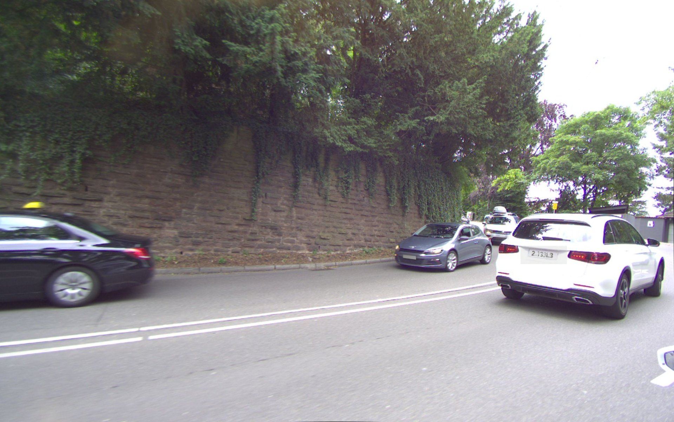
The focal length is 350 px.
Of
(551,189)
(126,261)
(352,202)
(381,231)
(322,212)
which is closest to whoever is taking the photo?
(126,261)

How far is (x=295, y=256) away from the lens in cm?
1061

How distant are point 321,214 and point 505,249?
6910 millimetres

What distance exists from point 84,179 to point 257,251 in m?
4.58

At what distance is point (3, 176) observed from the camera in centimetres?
773

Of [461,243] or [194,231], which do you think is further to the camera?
[461,243]

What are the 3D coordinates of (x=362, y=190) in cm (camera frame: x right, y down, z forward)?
(85, -81, 1282)

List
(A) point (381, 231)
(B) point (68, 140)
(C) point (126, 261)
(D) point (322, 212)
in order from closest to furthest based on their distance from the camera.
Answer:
(C) point (126, 261) → (B) point (68, 140) → (D) point (322, 212) → (A) point (381, 231)

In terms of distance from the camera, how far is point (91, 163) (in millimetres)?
8530

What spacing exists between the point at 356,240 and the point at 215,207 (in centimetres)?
504

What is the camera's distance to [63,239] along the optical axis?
6.49 metres

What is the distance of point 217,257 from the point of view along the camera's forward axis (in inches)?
367

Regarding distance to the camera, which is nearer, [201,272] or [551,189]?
[201,272]

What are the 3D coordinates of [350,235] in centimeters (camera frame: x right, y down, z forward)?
(37, 73, 1223)

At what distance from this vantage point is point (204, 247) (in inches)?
377

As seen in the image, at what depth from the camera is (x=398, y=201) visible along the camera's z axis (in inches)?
562

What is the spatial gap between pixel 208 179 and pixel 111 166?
2314mm

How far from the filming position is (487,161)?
2283cm

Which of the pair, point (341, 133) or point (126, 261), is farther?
point (341, 133)

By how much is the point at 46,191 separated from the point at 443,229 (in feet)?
38.3

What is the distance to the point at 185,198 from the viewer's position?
9.46 m

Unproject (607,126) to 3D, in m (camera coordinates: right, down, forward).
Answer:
(26.46, -8.23, 34.09)

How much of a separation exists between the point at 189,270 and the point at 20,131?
4781 millimetres
